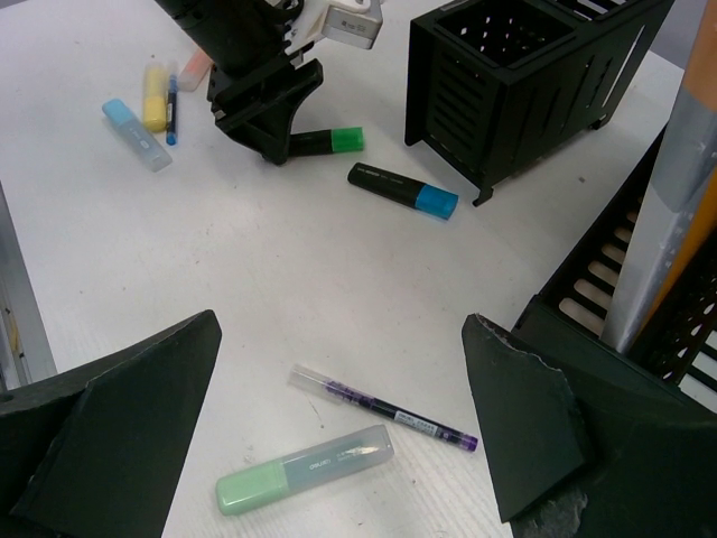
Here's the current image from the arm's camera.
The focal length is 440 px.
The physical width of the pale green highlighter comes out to 2.5 cm.
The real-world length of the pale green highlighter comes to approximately 11.6 cm.
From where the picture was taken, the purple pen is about 31.2 cm away.
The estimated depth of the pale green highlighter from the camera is 28.6 cm.
